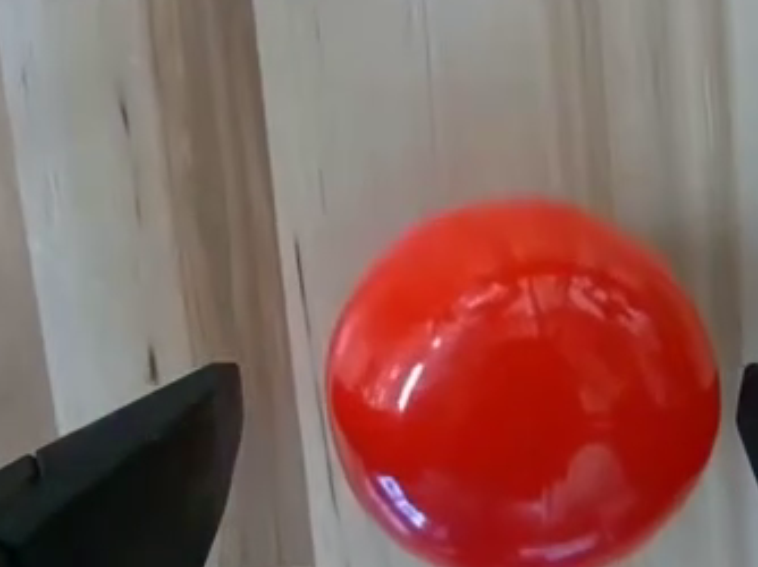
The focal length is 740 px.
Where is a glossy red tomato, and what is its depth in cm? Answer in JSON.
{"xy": [523, 377], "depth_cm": 9.1}
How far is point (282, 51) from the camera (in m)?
0.117
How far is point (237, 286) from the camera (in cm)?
12.2
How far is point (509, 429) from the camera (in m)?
0.092
